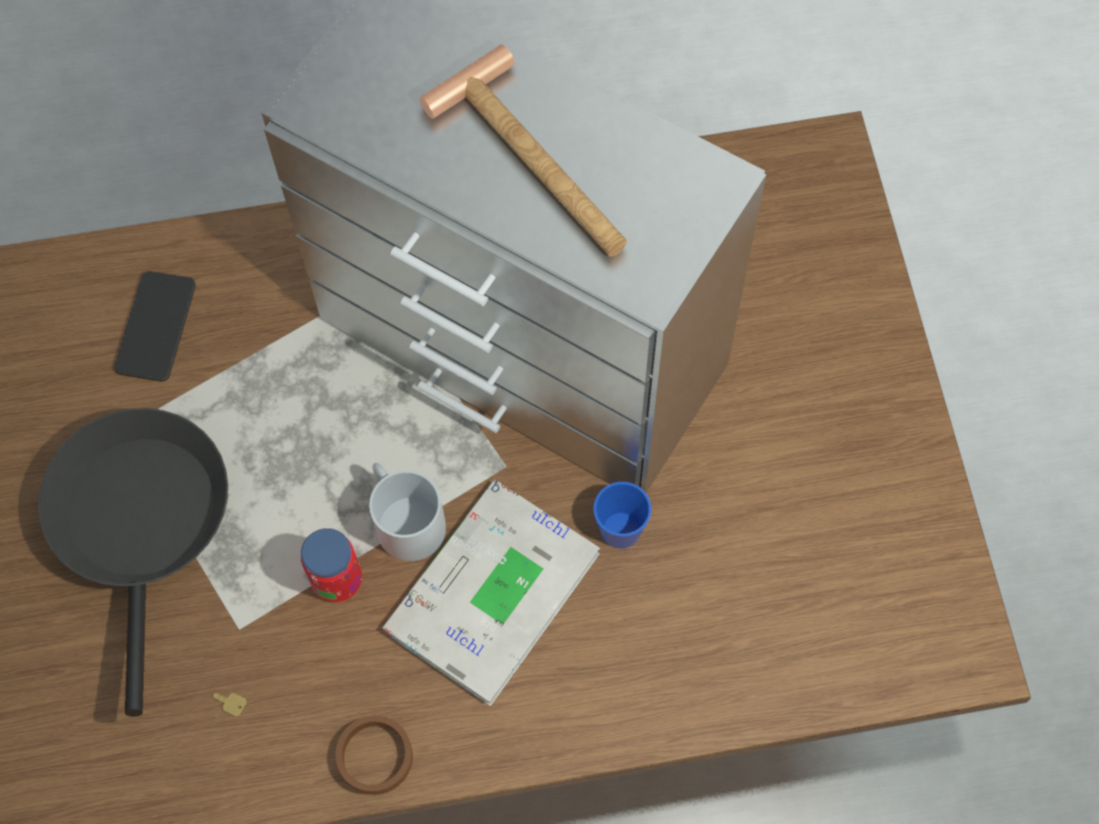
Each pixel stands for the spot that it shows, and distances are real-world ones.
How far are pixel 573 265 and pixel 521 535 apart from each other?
0.487 m

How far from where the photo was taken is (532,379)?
81.36 inches

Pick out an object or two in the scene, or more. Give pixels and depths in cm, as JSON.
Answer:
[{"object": "hammer", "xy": [520, 140], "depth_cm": 184.0}, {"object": "book", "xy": [492, 591], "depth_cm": 215.1}]

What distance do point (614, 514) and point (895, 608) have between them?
37.0cm

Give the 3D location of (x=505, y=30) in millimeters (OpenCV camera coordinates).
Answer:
(-86, -737, 3339)

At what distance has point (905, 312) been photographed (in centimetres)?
232.1

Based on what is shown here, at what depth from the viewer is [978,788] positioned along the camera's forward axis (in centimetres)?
275.8

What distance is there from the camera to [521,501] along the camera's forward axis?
2.197 metres

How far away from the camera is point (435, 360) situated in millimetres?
2095

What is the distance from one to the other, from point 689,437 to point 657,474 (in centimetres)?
7.0

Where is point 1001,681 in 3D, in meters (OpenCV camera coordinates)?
(0.555, 0.331, 2.122)

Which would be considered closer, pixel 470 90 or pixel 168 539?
pixel 470 90

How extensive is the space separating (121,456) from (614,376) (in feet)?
2.348

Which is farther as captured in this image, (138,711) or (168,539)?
(168,539)

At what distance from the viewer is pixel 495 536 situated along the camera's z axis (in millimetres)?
2179

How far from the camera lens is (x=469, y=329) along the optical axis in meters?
2.055

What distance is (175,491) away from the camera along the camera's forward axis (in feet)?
7.309

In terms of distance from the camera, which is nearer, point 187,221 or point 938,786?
point 187,221
